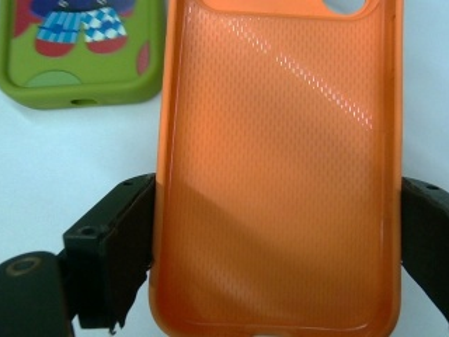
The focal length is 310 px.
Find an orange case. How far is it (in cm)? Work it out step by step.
Location: (275, 243)
Edge pixels: (159, 166), (399, 169)
Size in the image = sqrt((399 - 159)^2 + (169 - 166)^2) = 240 px
Physical size ≈ 6.5 cm
Depth = focal length * physical size / size in the image = 310 * 6.5 / 240 = 8.4 cm
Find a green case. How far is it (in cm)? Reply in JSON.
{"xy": [79, 52], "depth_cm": 13.7}
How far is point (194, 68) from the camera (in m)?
0.090
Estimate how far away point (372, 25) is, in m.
0.092
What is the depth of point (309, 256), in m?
0.084
